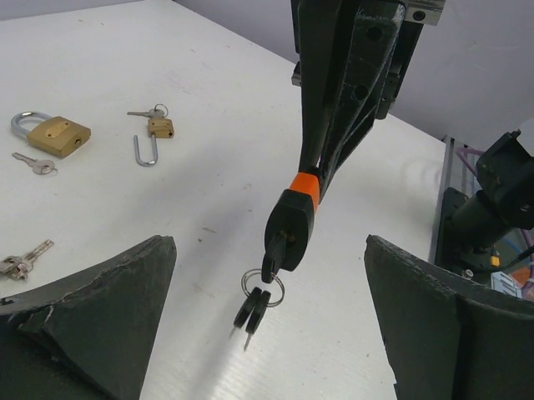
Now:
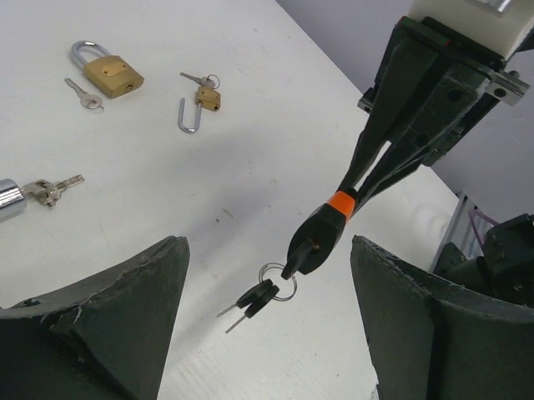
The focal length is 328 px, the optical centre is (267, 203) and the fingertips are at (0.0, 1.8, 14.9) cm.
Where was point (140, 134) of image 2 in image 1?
[100, 182]
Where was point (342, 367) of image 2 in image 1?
[370, 345]
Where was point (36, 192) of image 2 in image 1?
[5, 270]
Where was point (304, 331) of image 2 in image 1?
[320, 321]
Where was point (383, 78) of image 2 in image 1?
[299, 44]
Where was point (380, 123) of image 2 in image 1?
[314, 91]
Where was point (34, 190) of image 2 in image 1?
[3, 268]
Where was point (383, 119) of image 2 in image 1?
[315, 85]
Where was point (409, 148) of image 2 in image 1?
[352, 105]
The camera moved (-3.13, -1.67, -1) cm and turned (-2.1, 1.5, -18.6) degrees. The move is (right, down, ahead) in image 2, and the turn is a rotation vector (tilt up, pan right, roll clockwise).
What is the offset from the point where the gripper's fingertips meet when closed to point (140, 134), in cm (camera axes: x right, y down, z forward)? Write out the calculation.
Same point in image 1: (100, 182)
Lens distortion: small
Corrected for the turn = (100, 182) rotated by (2.1, -1.5, 18.6) degrees = (106, 115)
Shift in x = 106 - 140 = -34 px
Pixels from centre = 106 - 267 = -161 px
Depth = (focal length × move right - pixels from centre × move ahead) / shift = (328 × (-3.13) - (-161) × (-1)) / (-34) = (-1026.64 - 161) / (-34) = -1187.64 / (-34) = 34.9 cm
Right of the camera = (x - centre x) × depth / focal length = (140 - 267) × 34.9 / 328 = -13.5 cm
Down from the camera = (y - centre y) × depth / focal length = (134 - 203) × 34.9 / 328 = -7.3 cm
Offset = (right, down, depth) - fingertips = (-13.5, -7.3, 34.9) - (0.0, 1.8, 14.9) = (-13.5, -9.1, 20.0) cm
Would the fingertips close on that exact spot? no
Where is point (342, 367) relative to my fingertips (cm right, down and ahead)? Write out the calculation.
Same point in image 1: (370, 345)
Lens distortion: small
Corrected for the turn = (370, 345) rotated by (2.1, -1.5, 18.6) degrees = (312, 354)
Shift in x = 312 - 342 = -30 px
Pixels from centre = 312 - 267 = 45 px
Depth = (focal length × move right - pixels from centre × move ahead) / shift = (328 × (-3.13) - 45 × (-1)) / (-30) = (-1026.64 - (-45)) / (-30) = -981.64 / (-30) = 32.7 cm
Right of the camera ≈ 7.6 cm
Down from the camera ≈ 16.5 cm
Offset = (right, down, depth) - fingertips = (7.6, 16.5, 32.7) - (0.0, 1.8, 14.9) = (7.6, 14.7, 17.8) cm
Would the fingertips close on that exact spot? no
